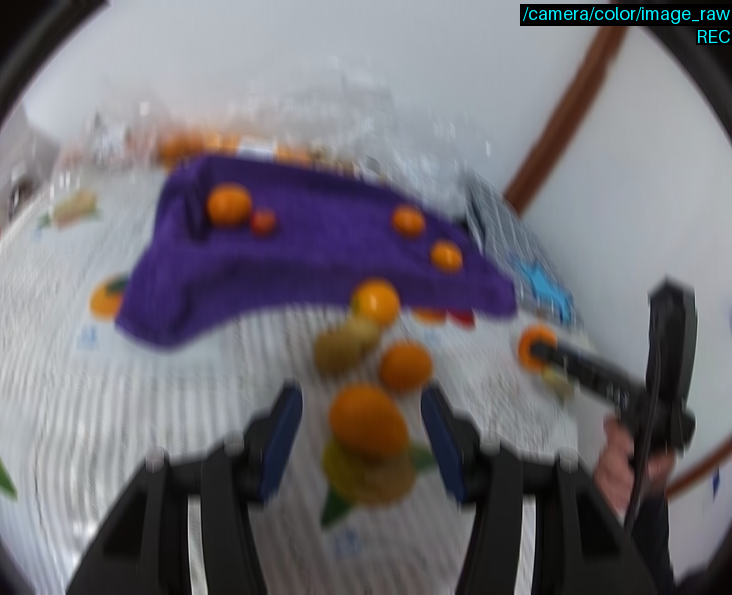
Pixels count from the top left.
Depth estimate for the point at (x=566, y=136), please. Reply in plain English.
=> The depth of the point at (x=566, y=136) is 47.5 cm.
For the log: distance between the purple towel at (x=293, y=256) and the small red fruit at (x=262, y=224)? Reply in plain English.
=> The straight-line distance between the purple towel at (x=293, y=256) and the small red fruit at (x=262, y=224) is 7.5 cm.
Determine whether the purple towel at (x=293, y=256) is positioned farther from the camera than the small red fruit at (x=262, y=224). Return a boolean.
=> False
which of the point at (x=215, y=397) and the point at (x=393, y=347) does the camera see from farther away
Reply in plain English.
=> Between the point at (x=393, y=347) and the point at (x=215, y=397), the one that lies farther from the camera is the point at (x=393, y=347).
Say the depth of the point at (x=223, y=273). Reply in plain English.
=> In this image, the depth of the point at (x=223, y=273) is roughly 14.6 cm.
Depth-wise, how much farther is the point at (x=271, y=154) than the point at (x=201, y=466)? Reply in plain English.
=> The point at (x=271, y=154) is more remote from the camera than the point at (x=201, y=466) by 26.5 cm.
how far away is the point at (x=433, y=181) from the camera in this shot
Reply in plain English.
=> The depth at the point at (x=433, y=181) is 40.5 cm.
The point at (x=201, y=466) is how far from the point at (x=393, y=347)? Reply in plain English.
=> Taking depth into account, the point at (x=393, y=347) and the point at (x=201, y=466) are 12.6 cm apart.
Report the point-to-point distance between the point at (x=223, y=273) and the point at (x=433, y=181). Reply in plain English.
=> The point at (x=223, y=273) and the point at (x=433, y=181) are 37.6 cm apart.
